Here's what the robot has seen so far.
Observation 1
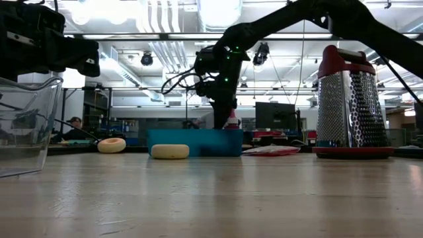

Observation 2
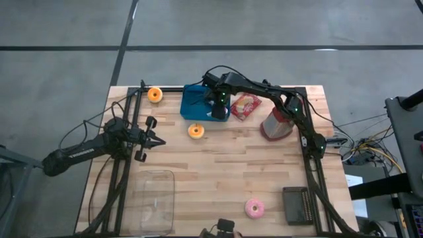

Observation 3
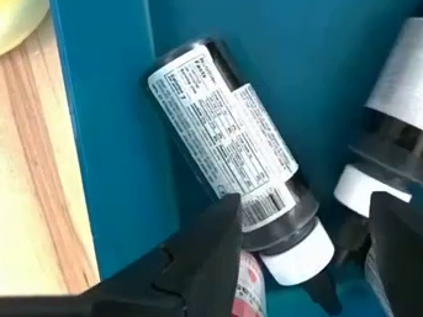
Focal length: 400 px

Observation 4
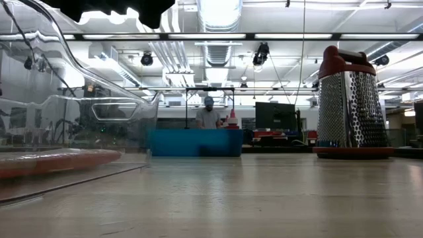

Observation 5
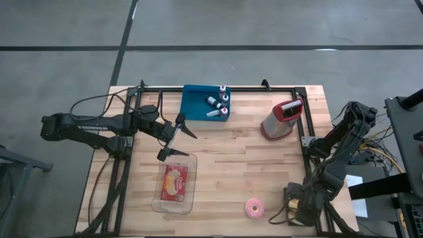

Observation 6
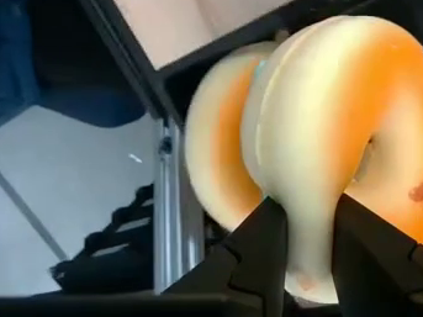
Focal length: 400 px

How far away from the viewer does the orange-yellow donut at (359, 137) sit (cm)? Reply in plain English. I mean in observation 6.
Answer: Depth: 9.5cm.
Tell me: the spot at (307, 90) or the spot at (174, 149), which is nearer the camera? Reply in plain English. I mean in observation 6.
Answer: It's the spot at (307, 90).
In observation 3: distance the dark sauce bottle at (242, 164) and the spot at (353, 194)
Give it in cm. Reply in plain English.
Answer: About 4.5cm apart.
